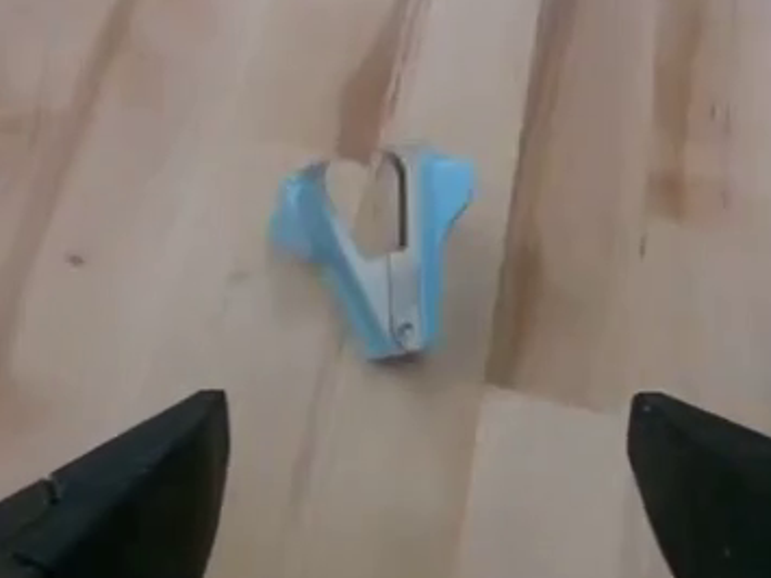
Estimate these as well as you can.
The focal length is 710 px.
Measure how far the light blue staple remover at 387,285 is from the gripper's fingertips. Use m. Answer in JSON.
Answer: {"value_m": 0.078}
